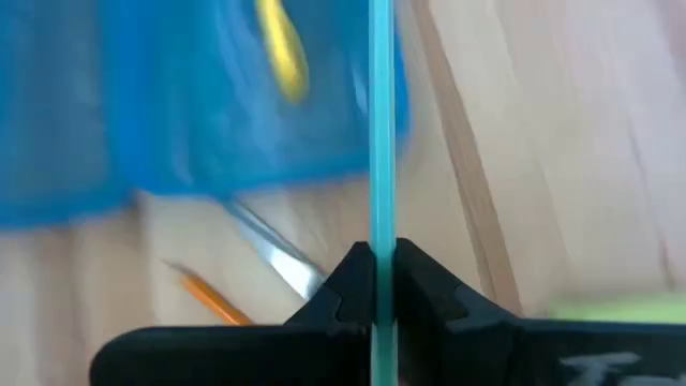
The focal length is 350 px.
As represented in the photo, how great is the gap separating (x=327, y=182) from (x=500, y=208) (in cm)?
9.6

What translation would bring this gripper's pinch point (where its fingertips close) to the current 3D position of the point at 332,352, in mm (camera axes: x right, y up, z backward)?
(-12, 3, 74)

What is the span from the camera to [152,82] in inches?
8.31

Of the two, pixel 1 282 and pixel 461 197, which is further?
pixel 1 282

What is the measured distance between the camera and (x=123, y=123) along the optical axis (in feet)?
0.726

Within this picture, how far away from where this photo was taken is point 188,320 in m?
0.201

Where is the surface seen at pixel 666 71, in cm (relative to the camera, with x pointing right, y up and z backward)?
(17.2, 6.7, -18.5)

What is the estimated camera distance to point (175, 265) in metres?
0.207

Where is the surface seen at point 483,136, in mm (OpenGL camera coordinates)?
(77, 33, -193)

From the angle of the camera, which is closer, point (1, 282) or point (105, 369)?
point (105, 369)

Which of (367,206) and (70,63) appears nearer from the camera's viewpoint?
(367,206)

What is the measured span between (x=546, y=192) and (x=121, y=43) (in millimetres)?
282

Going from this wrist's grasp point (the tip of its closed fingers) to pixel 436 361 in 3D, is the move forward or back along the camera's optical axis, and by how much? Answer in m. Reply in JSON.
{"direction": "back", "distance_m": 0.049}

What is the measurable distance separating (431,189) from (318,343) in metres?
0.166

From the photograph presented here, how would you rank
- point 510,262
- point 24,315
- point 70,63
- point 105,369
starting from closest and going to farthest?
point 105,369 → point 510,262 → point 24,315 → point 70,63

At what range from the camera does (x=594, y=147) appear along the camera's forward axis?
0.184 metres

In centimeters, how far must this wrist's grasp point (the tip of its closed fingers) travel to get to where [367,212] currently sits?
8.6

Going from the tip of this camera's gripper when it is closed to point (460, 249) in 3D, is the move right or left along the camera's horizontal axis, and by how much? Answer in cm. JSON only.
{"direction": "right", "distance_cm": 5.1}

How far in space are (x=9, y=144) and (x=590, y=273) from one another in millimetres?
365

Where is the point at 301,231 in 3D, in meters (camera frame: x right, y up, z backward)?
(-0.025, -0.020, -0.199)

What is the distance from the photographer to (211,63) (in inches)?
8.72

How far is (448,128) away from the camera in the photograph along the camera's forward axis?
0.644 feet

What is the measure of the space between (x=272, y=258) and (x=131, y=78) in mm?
153

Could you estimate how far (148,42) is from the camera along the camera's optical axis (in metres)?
0.228

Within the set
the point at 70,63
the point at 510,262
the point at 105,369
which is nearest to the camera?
the point at 105,369

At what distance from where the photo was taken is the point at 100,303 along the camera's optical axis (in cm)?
21.0

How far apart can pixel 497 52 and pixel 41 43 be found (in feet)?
1.013
